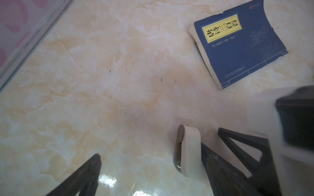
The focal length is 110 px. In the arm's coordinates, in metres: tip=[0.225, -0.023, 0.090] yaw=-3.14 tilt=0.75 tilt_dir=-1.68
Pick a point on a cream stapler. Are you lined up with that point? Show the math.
Cream stapler: at (186, 149)
Going straight down, the gripper lands at: (146, 147)
Offset right in the picture ~ 0.051 m
Offset up in the picture ~ 0.002 m
Picture right, in the arm's axes = (cos(yaw), sin(yaw)) = (cos(-3.14), sin(-3.14)) = (-1.000, -0.002)
Picture up, in the arm's axes = (-sin(yaw), cos(yaw)) = (0.002, -1.000)
Move = offset right * picture right + offset up * picture up = 0.051 * (-1.000, -0.002) + 0.002 * (0.002, -1.000) = (-0.051, -0.002) m
New position = tip + move = (0.225, -0.023) + (-0.051, -0.002) = (0.174, -0.025) m
Length of the move = sqrt((-0.051)**2 + (-0.002)**2) = 0.051 m
Lined up (within 0.02 m)? 0.051 >= 0.02, so no
